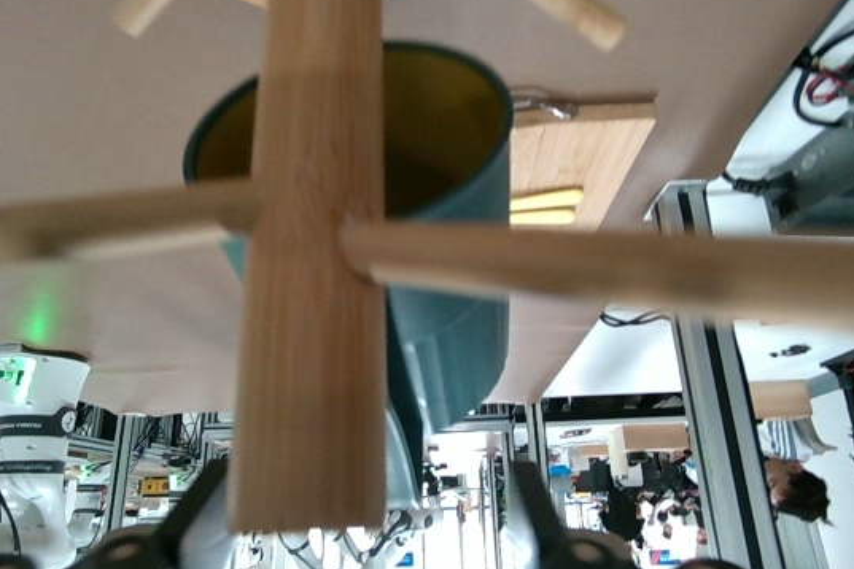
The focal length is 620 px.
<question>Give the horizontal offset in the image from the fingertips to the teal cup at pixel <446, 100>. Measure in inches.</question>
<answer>right by 0.8 inches</answer>
